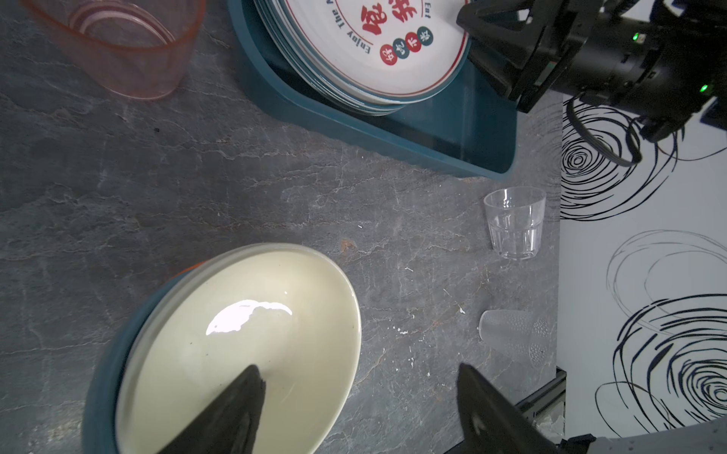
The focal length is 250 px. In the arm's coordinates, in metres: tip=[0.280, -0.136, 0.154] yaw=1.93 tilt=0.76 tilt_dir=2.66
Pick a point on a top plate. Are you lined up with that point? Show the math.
Top plate: pixel (392, 44)
Spot straight below the gripper: (275, 314)
Offset right in the picture ≈ 0.102 m
Offset up in the picture ≈ 0.209 m
Picture right, in the arm's axes = (cos(yaw), sin(yaw)) = (cos(1.93), sin(1.93)) = (-0.352, 0.936)
Picture up, in the arm's axes = (-sin(yaw), cos(yaw)) = (-0.936, -0.352)
Move = offset right × picture right + offset up × picture up = 0.102 × (-0.352, 0.936) + 0.209 × (-0.936, -0.352) = (-0.232, 0.022) m
Goal = tip + move = (0.280, -0.136) + (-0.232, 0.022) = (0.048, -0.114) m
Distance to move = √((-0.232)² + 0.022²) = 0.233 m
Lined up (within 0.02 m)? 0.233 ≥ 0.02, so no
